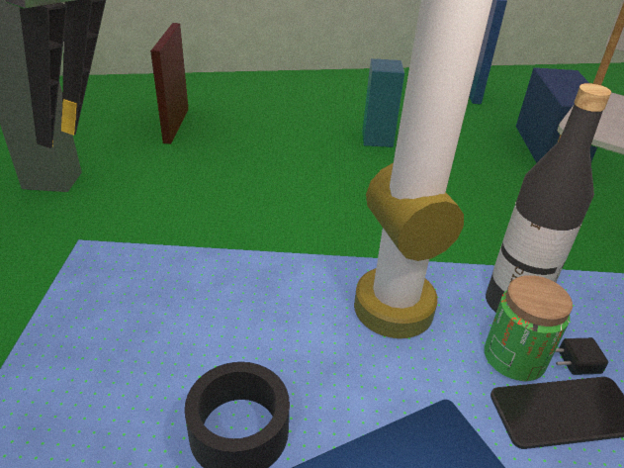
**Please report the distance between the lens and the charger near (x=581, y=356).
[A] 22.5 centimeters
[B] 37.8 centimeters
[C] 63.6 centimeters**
[C]

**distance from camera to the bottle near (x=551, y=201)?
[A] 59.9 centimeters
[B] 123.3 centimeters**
[A]

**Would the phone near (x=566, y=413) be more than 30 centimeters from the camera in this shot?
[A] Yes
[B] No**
[A]

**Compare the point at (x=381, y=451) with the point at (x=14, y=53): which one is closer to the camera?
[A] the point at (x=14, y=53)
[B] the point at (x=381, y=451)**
[B]

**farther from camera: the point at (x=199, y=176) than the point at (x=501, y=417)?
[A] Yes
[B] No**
[A]

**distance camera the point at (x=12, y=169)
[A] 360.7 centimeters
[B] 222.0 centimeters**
[B]

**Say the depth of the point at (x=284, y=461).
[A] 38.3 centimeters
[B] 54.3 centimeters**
[B]

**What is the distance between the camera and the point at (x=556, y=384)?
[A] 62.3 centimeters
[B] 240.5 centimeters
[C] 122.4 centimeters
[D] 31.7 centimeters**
[A]

